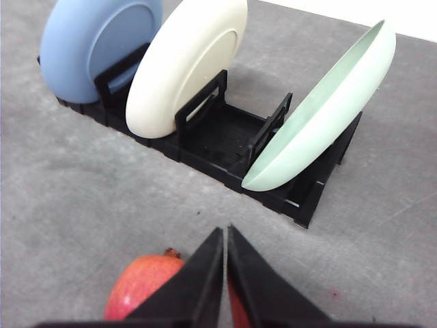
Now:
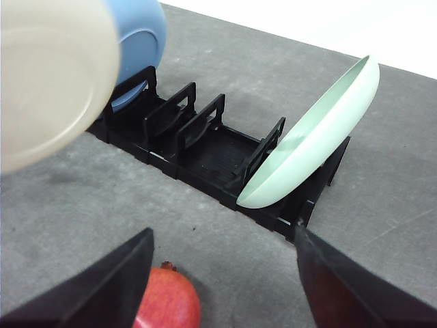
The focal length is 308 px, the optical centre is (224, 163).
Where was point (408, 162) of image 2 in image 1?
[423, 137]
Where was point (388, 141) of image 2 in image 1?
[402, 115]
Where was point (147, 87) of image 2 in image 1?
hidden
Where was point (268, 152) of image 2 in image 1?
[274, 130]
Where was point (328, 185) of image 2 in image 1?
[339, 164]
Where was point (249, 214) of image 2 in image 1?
[255, 196]
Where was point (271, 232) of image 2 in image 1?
[279, 215]
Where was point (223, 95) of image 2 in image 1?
[225, 71]
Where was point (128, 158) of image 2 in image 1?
[128, 142]
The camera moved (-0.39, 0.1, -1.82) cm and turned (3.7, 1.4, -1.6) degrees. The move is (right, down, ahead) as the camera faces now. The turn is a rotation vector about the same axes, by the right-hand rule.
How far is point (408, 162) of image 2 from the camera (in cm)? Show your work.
Match in image 1: (423, 137)
Lens distortion: small
Corrected for the turn = (423, 137) rotated by (-3.7, -1.4, 1.6) degrees = (412, 163)
Parallax in x = 412 − 408 = 4 px, too small to triangulate
Estimated depth ≈ 44.7 cm
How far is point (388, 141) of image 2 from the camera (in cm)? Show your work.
Match in image 1: (402, 115)
Lens distortion: small
Corrected for the turn = (402, 115) rotated by (-3.7, -1.4, 1.6) degrees = (392, 140)
Parallax in x = 392 − 388 = 4 px, too small to triangulate
Estimated depth ≈ 47.6 cm
